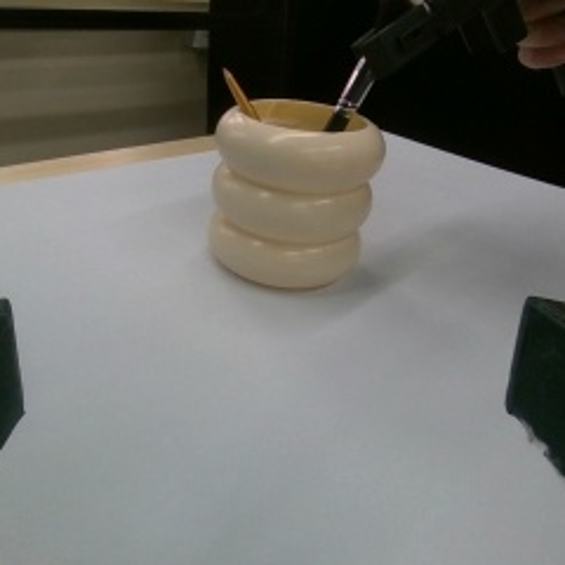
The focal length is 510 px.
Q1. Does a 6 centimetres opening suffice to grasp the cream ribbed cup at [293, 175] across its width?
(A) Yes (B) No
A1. B

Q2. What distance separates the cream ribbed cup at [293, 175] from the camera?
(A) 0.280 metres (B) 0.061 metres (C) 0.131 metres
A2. A

